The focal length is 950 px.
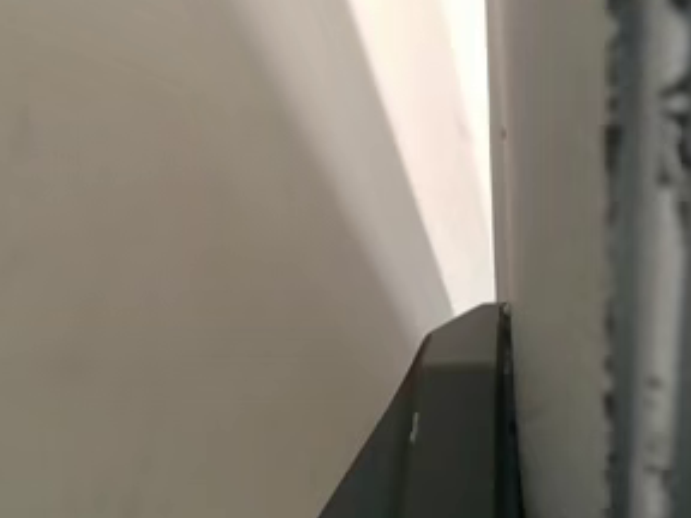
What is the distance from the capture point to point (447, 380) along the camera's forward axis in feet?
0.240

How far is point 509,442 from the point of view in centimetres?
6.8

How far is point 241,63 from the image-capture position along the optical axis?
21.0 centimetres

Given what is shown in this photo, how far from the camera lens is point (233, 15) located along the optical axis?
212 mm

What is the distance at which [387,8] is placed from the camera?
0.932ft
